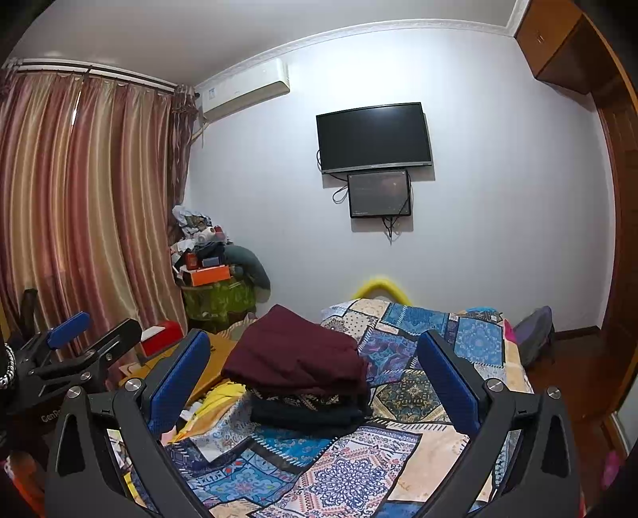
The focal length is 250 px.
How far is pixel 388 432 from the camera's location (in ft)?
1.218

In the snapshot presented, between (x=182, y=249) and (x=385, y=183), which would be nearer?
(x=385, y=183)

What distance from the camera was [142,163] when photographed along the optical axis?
1.372m

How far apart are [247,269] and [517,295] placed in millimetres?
1987

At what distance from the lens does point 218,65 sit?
1549 millimetres

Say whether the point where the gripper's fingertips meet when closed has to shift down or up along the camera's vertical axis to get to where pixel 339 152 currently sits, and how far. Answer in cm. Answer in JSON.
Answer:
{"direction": "up", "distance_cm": 77.6}

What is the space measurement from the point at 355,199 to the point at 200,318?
4.687ft

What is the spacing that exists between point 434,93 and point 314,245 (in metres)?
1.426

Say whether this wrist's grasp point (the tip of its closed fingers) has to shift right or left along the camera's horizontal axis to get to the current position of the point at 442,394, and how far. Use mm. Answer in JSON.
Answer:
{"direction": "right", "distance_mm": 58}

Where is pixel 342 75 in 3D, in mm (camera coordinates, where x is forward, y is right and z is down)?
(1438, 232, -1410)

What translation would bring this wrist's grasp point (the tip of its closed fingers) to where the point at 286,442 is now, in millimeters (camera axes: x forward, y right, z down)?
(264, -51, 320)

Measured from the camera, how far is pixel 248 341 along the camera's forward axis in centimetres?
49.4

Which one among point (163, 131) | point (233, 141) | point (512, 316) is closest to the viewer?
point (512, 316)

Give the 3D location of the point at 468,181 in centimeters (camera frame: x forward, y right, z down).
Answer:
(127.6, 100.5, -51.9)

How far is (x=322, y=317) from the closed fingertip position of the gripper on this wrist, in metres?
0.738

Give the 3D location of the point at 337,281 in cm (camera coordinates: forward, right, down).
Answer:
(175.5, 19.0, 13.2)

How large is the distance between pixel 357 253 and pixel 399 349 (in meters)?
1.100

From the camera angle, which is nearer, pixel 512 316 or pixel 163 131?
pixel 512 316

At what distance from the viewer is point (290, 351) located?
0.474 metres

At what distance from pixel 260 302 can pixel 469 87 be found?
2.372 m

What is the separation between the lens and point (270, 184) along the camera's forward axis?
5.981ft

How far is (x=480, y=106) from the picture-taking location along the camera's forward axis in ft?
3.641

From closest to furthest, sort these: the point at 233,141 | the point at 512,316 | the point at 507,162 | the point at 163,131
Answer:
the point at 507,162
the point at 512,316
the point at 163,131
the point at 233,141

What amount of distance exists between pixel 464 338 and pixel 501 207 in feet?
3.552

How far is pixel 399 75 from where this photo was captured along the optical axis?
4.212ft

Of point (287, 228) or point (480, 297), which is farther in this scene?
point (287, 228)

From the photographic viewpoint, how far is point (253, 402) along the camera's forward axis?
0.473m
